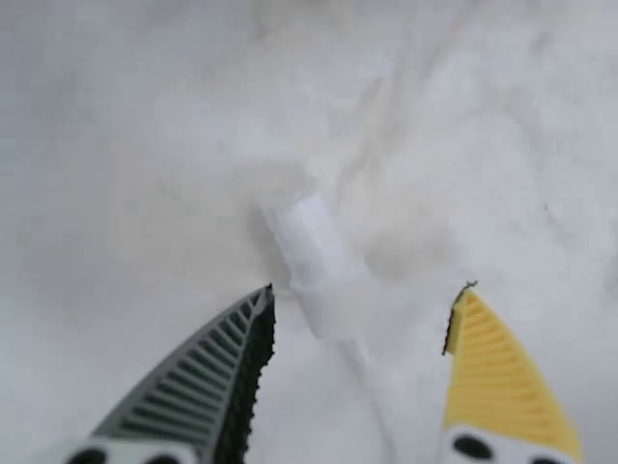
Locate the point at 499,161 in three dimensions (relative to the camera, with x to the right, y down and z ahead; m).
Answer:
(0.055, -0.021, 0.127)

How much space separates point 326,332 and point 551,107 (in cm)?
9.1

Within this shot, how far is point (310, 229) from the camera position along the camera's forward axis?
12.6 cm

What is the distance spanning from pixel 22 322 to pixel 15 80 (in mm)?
78

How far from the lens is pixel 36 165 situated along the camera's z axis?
0.13 metres

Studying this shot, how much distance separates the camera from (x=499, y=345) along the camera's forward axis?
0.338 feet

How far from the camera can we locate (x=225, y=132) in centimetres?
12.6

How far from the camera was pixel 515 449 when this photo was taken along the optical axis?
0.238 feet

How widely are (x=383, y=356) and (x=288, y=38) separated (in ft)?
0.34

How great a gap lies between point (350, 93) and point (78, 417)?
0.485ft

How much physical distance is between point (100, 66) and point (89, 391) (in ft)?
0.36

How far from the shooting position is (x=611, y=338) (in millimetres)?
148

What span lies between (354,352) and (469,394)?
0.06 metres

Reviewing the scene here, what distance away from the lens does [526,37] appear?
11.7 centimetres

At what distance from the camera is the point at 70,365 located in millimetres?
152

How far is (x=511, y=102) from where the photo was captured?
0.12 m

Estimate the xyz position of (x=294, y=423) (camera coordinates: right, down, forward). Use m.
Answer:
(-0.005, 0.069, 0.160)

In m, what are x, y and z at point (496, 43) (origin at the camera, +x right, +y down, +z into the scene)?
(0.050, -0.051, 0.118)

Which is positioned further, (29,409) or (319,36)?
(29,409)
